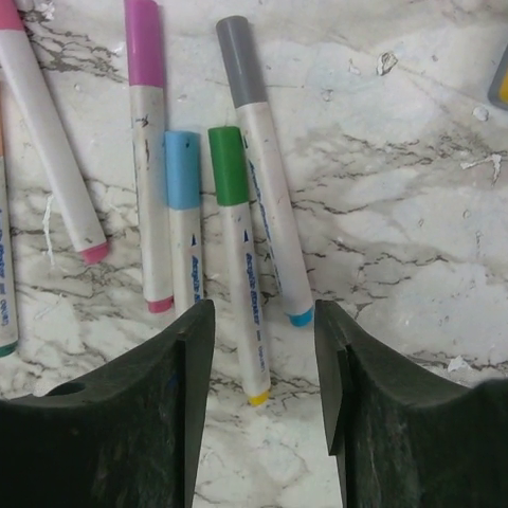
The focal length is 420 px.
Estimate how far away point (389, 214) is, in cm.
17.3
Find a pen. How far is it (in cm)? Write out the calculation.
Pixel: (247, 87)
Edges: (251, 175), (283, 167)
Span in pixels = √((283 - 251)² + (175 - 167)²) = 33 px
Physical span ≈ 1.3 cm
Depth = focal length × physical span / span in pixels = 420 × 1.3 / 33 = 16.5 cm
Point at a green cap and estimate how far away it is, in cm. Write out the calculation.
Pixel: (229, 158)
Edges: (224, 127), (234, 204)
Span in pixels = √((234 - 224)² + (204 - 127)²) = 78 px
Physical span ≈ 2.9 cm
Depth = focal length × physical span / span in pixels = 420 × 2.9 / 78 = 15.6 cm
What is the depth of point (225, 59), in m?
0.157
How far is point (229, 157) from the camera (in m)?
0.161
